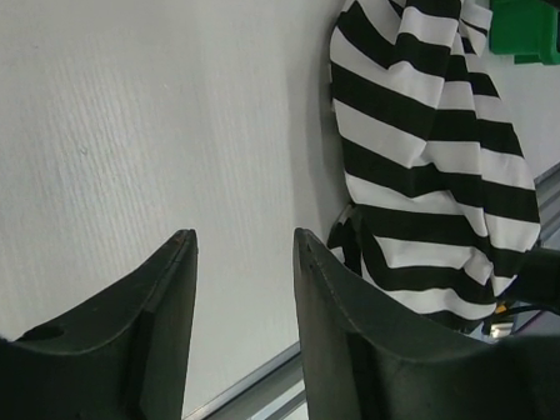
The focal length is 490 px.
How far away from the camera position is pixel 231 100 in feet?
0.914

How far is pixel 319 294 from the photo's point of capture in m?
0.097

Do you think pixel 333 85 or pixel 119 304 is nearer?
pixel 119 304

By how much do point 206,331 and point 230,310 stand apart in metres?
0.020

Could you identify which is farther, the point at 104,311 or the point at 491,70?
the point at 491,70

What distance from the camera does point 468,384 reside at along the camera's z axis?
4.0cm

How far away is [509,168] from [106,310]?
0.905ft

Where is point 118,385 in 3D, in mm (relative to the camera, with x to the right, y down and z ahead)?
(-20, 22, 60)

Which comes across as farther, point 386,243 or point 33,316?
point 386,243

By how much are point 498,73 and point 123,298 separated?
1.717 ft

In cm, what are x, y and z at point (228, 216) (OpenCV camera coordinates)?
(-3.1, 0.4, 29.0)

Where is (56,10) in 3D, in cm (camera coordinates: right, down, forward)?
(-9.9, -8.8, 20.3)

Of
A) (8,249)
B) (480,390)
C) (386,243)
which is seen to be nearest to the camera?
(480,390)

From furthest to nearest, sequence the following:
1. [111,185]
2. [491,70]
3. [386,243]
[491,70] → [386,243] → [111,185]

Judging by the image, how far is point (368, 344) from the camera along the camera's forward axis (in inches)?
2.74

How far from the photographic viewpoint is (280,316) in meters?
0.335

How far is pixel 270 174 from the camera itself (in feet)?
1.013

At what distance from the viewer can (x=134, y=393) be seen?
0.225 feet

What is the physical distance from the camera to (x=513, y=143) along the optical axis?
304 millimetres

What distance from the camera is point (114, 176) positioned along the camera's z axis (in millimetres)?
235

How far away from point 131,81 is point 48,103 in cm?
4.3

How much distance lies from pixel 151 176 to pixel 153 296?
16.6 centimetres

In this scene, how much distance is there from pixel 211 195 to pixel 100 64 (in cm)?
9.5
